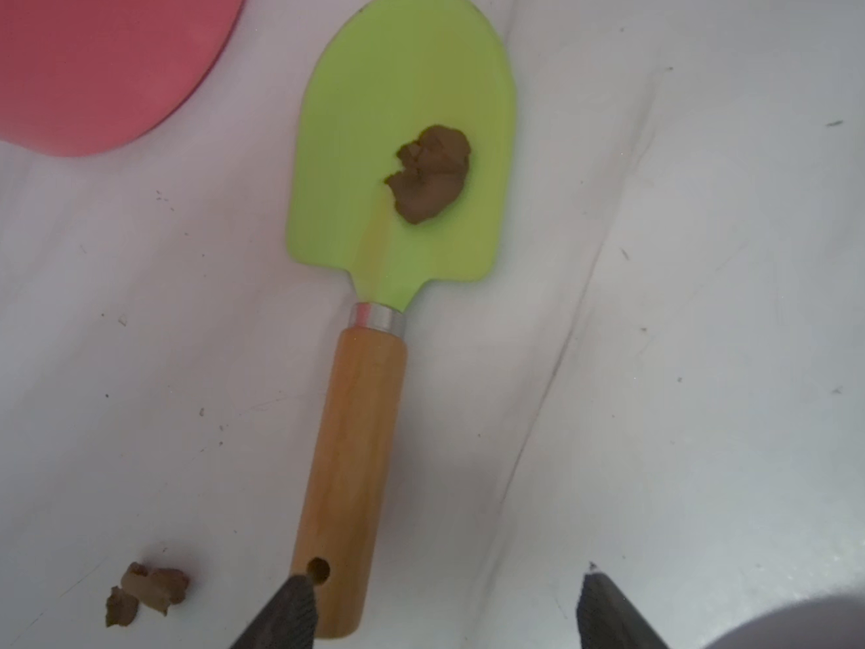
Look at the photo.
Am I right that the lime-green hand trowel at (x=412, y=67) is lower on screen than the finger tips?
no
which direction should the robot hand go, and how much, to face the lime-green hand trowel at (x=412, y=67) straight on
1.2 cm to the left and 10.0 cm up
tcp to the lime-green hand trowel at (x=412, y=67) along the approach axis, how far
10.5 cm
